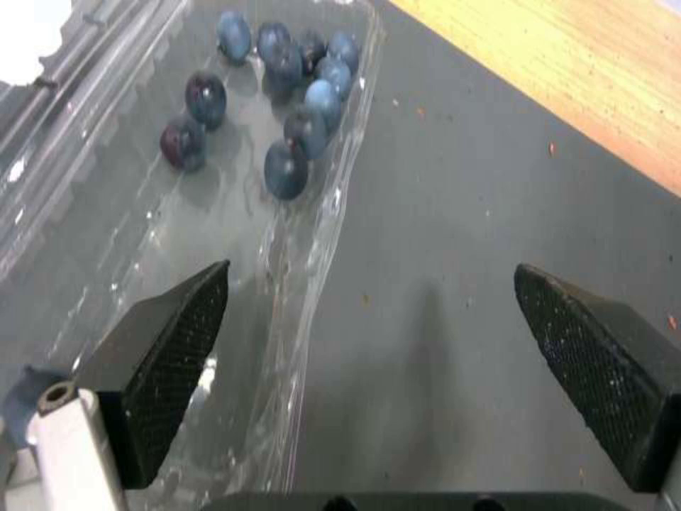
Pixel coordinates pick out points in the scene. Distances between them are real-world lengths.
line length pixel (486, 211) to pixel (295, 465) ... 14.1 centimeters
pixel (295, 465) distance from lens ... 12.2 centimeters
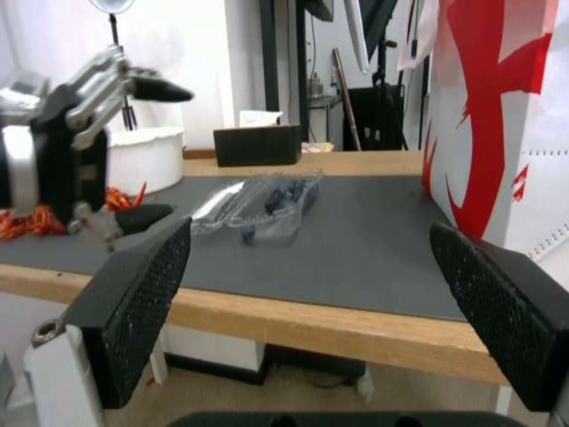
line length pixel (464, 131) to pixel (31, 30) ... 140.6 centimeters
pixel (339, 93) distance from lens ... 244.4 centimeters
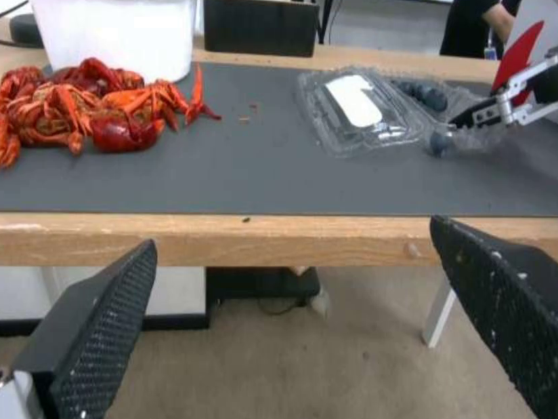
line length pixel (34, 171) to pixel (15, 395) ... 24.4 centimeters
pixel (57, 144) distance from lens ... 28.2 centimeters
